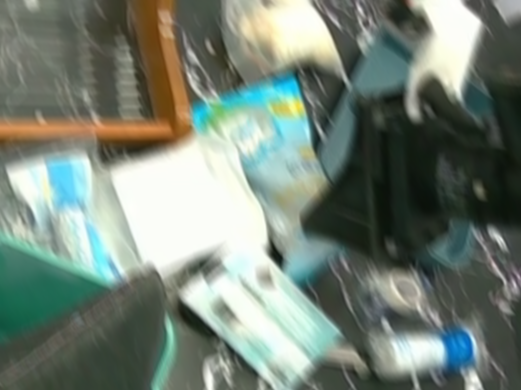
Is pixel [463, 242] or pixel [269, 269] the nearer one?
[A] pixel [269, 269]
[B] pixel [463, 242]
[A] pixel [269, 269]
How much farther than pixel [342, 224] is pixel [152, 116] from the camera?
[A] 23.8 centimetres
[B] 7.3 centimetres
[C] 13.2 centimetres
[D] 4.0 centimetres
[B] 7.3 centimetres
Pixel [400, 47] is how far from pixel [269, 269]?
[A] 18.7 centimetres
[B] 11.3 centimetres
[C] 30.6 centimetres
[C] 30.6 centimetres
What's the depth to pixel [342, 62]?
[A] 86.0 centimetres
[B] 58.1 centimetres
[B] 58.1 centimetres
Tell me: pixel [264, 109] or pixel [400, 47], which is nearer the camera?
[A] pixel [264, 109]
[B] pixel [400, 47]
[A] pixel [264, 109]
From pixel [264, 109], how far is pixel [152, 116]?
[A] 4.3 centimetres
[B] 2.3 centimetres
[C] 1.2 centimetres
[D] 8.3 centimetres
[D] 8.3 centimetres
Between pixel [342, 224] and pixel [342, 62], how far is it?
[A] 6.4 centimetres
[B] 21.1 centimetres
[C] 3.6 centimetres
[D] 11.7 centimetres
[B] 21.1 centimetres
